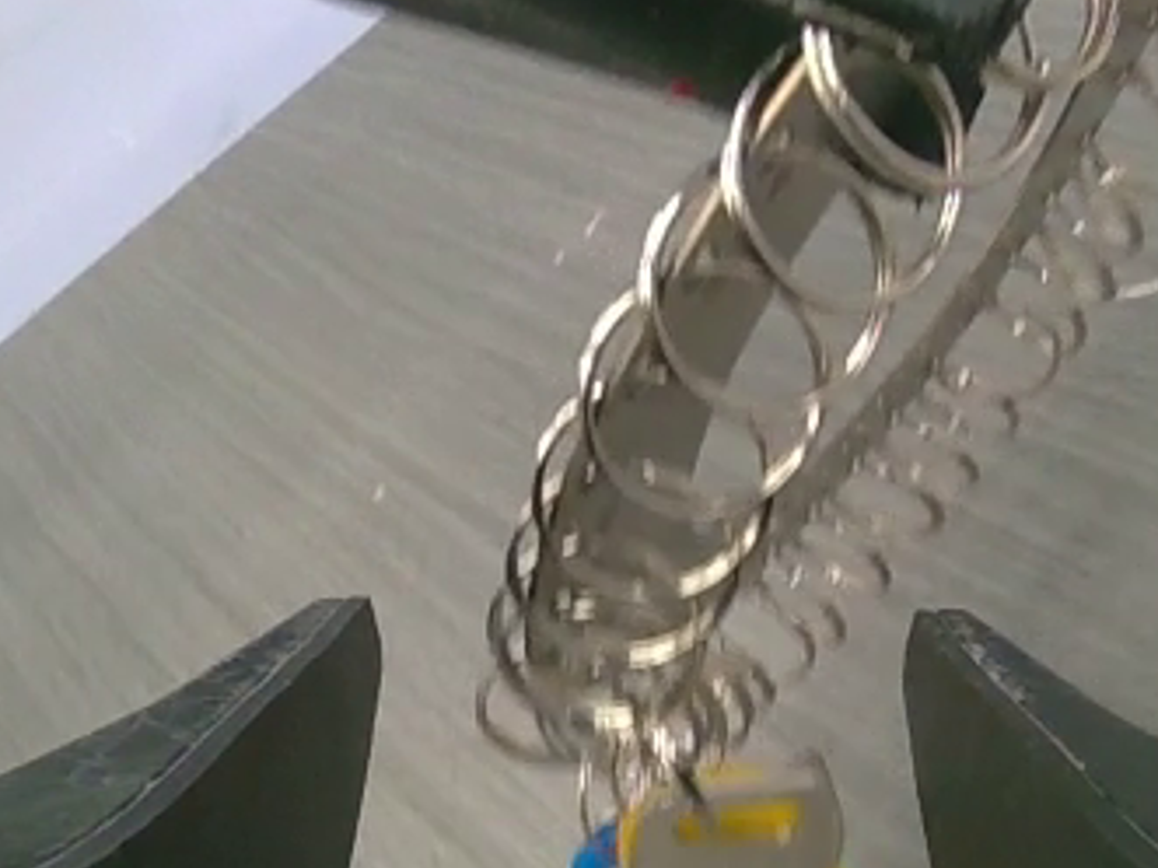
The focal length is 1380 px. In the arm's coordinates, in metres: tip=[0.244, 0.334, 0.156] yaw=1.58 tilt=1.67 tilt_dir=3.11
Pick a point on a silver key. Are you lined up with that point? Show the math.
Silver key: pixel (701, 866)
Where the gripper would land if lowered straight down: (733, 794)
Gap right in the picture ≈ -0.006 m
Gap up in the picture ≈ -0.008 m
Picture right, in the arm's axes = (cos(yaw), sin(yaw)) = (cos(1.58), sin(1.58)) = (-0.009, 1.000)
Picture up, in the arm's axes = (-sin(yaw), cos(yaw)) = (-1.000, -0.009)
Move = gap right × picture right + gap up × picture up = -0.006 × (-0.009, 1.000) + (-0.008) × (-1.000, -0.009) = (0.008, -0.006) m
New position = tip + move = (0.244, 0.334) + (0.008, -0.006) = (0.252, 0.328) m
Distance to move = √(0.008² + (-0.006)²) = 0.010 m
Lined up (within 0.02 m)? 0.010 < 0.02, so yes
